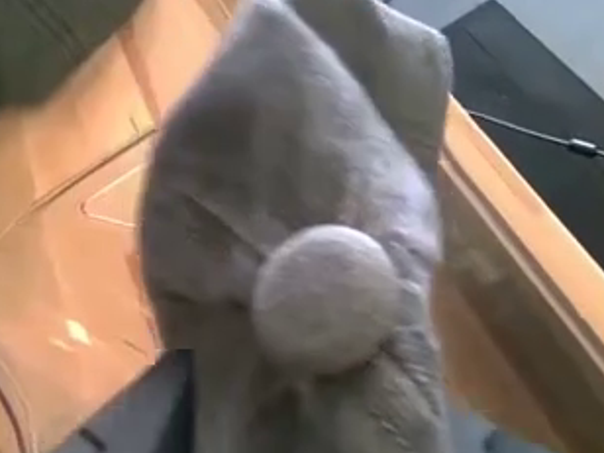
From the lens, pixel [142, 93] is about 0.401 metres away.
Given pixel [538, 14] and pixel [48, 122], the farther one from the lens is pixel [538, 14].
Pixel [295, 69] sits 0.096 metres from the camera.
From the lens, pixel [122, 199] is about 0.362 metres away.
